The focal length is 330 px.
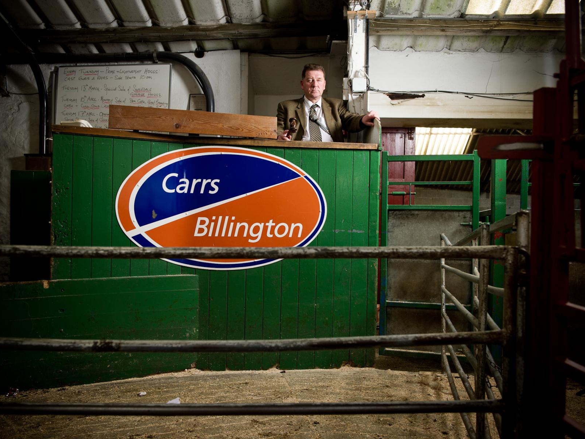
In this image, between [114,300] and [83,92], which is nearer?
[114,300]

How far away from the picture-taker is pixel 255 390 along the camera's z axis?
2330 mm

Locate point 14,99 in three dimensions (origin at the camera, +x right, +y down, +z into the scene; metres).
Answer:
(-3.81, -1.65, 4.51)

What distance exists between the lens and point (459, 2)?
3622 millimetres

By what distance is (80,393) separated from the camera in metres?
2.28

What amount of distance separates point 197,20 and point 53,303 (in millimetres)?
3508

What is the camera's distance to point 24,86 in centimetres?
453

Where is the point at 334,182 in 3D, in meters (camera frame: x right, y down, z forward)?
(0.36, -0.32, 2.80)

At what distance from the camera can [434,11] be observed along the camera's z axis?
369 cm

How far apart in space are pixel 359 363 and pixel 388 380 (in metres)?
0.32

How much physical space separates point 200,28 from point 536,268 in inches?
172

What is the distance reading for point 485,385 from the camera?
57.9 inches

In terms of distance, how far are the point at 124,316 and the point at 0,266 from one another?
3277mm

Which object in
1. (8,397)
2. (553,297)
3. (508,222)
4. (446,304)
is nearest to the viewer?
(553,297)

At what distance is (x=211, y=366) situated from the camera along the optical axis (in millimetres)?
2710

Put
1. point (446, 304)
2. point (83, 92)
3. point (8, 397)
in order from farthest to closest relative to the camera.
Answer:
point (83, 92) > point (446, 304) > point (8, 397)

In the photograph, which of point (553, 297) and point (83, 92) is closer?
point (553, 297)

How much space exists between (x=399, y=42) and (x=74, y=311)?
4.33 m

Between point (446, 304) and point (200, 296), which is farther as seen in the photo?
point (446, 304)

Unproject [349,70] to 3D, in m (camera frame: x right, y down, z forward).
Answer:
(0.67, -1.74, 3.81)

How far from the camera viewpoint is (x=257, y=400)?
84.6 inches

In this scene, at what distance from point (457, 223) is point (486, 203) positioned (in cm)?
537

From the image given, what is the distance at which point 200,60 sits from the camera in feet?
14.7
